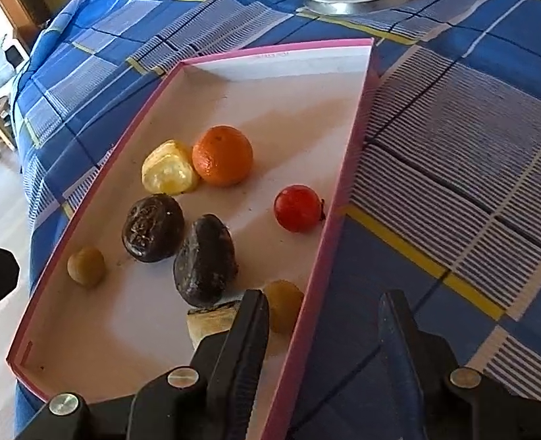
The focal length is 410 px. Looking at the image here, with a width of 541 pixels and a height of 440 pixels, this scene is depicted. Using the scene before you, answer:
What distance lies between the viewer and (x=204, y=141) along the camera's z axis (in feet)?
0.834

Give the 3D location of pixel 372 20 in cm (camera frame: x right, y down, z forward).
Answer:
(9.3, -18.9, 34.3)

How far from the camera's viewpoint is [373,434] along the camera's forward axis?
0.520 ft

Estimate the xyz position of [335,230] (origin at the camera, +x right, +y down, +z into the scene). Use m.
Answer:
(0.034, 0.006, 0.212)

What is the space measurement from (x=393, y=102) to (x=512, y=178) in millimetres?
103

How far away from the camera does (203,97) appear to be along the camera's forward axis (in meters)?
0.354

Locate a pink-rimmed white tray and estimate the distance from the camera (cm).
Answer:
[351,154], 22.6 cm

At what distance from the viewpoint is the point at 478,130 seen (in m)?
0.232

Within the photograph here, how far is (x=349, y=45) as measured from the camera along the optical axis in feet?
0.925

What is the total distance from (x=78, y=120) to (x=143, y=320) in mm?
291

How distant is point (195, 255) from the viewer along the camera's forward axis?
0.199 meters

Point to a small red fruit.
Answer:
[297,207]

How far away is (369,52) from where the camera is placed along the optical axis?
0.862ft

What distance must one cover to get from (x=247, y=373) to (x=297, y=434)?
105mm

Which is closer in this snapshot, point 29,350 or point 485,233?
point 485,233

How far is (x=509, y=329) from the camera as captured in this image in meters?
0.163

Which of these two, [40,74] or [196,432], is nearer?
[196,432]

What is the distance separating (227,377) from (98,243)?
9.47 inches

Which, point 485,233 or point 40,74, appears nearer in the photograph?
point 485,233
